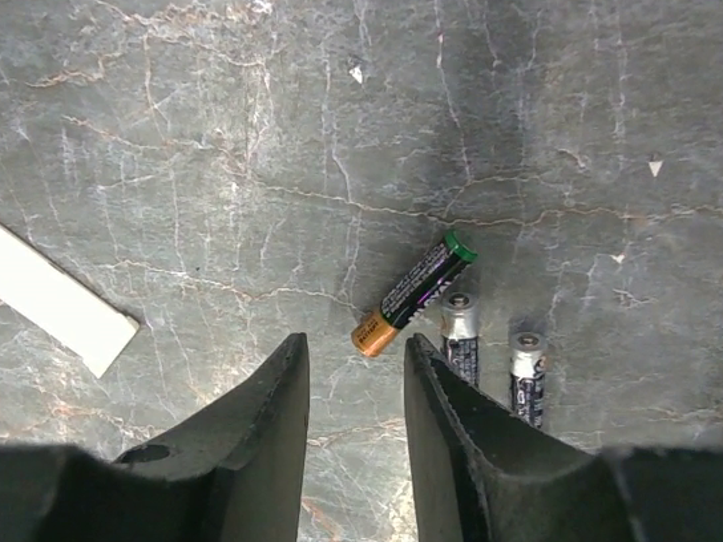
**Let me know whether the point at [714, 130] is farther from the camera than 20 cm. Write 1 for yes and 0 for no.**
0

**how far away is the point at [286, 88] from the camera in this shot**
13.7 cm, roughly.

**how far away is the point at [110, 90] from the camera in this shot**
Estimated at 14.4 cm.

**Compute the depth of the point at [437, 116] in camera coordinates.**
It's roughly 13.5 cm from the lens.

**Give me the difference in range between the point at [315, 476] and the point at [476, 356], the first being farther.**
4.0 cm.

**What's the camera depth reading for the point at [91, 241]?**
16.6 cm or so.

